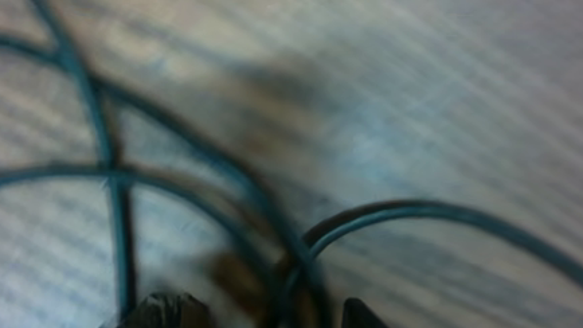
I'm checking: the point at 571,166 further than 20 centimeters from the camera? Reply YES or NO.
NO.
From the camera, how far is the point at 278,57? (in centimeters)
I'd estimate 11.6 centimeters.
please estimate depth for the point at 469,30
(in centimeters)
It's about 11.8 centimeters away.
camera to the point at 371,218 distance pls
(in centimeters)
11.7 centimeters or so.
